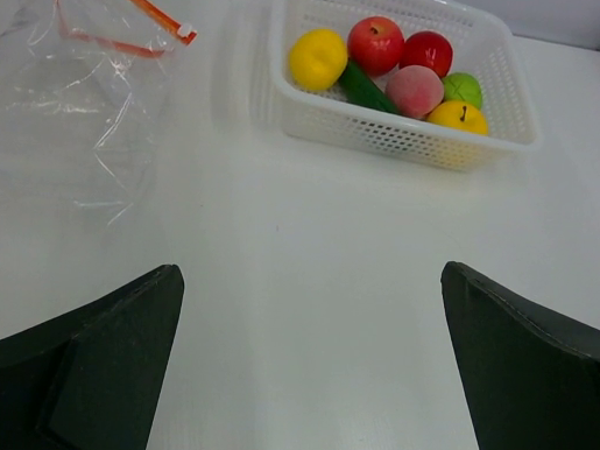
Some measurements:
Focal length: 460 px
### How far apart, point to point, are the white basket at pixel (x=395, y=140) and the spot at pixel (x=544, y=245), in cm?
Around 26 centimeters

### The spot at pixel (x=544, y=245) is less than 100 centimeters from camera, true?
Yes

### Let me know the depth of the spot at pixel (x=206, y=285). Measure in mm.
Around 453 millimeters

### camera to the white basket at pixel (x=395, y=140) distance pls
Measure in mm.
Around 550 millimeters

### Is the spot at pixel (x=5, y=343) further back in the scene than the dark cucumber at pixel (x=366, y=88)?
No

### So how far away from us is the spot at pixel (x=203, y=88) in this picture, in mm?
Around 576 millimeters

